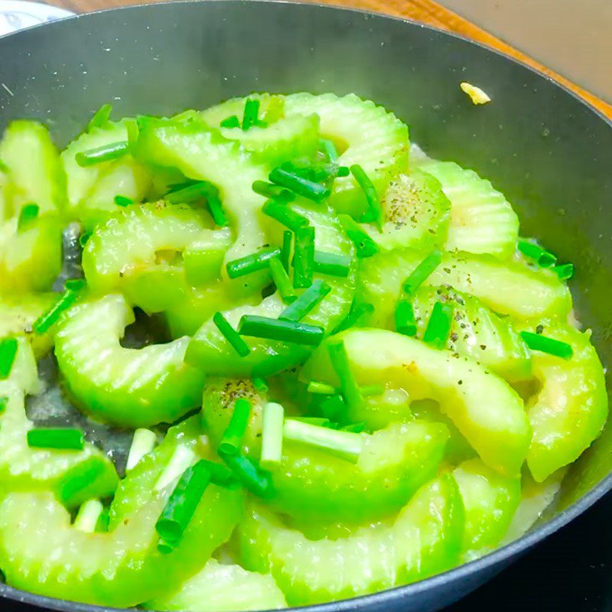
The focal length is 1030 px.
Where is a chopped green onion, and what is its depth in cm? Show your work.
Pixel: (182, 505)
Endpoints: (161, 551), (203, 463)
Size in pixels = sqrt((203 - 161)^2 + (551 - 463)^2) = 98 px
Real size: about 2.8 cm
Distance from the camera = focal length * real size / size in pixels = 1030 * 2.8 / 98 = 29.4 cm
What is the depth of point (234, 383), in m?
0.331
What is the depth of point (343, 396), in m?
0.323
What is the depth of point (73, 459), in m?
0.332
